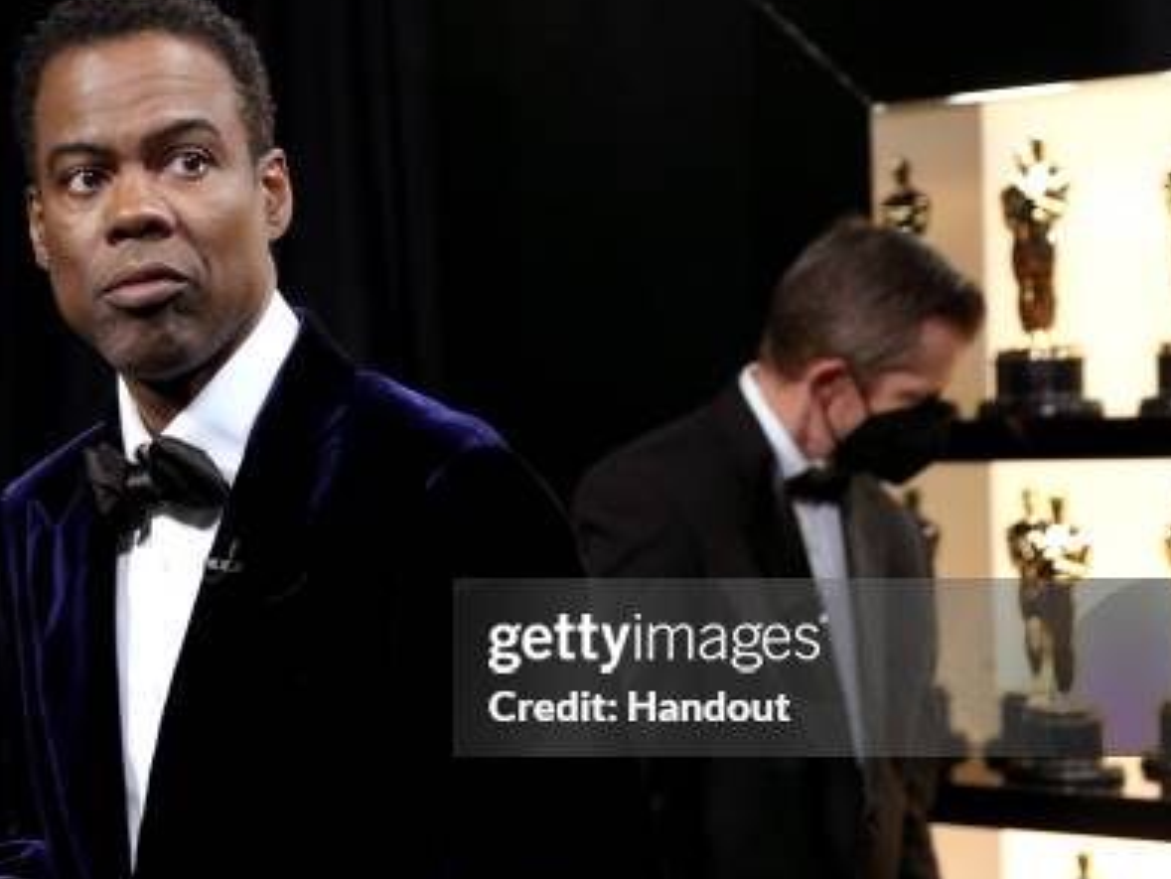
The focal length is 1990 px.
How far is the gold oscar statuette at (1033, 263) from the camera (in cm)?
281.2
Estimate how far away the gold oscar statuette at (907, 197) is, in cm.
297.9
